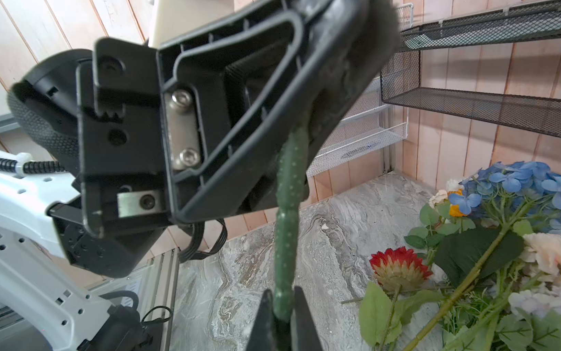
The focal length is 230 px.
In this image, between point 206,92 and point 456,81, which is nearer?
point 206,92

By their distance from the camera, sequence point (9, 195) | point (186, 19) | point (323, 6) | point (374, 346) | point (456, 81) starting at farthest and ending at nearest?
1. point (456, 81)
2. point (374, 346)
3. point (9, 195)
4. point (186, 19)
5. point (323, 6)

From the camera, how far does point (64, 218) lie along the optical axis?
0.582 ft

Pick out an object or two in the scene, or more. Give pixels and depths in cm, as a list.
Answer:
- loose flowers (501, 252): 36.0 cm

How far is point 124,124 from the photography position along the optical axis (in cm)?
8.5

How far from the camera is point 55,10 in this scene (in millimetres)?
435

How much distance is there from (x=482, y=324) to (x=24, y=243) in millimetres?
605

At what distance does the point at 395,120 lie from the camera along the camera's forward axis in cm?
66.1

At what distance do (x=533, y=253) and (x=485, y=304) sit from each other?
99 millimetres

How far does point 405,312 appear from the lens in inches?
14.46

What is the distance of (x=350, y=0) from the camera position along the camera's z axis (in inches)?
1.69

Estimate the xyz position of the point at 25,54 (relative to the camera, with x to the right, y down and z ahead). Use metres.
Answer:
(-0.505, -0.226, 0.445)

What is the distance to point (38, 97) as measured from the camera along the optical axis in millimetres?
137

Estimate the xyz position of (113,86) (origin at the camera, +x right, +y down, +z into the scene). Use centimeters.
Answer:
(-5.9, -3.0, 8.0)

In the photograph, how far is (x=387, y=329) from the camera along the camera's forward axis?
35.7 cm

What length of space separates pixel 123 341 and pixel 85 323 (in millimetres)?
58

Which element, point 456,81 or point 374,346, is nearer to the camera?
point 374,346

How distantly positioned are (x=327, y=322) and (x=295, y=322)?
1.319 ft
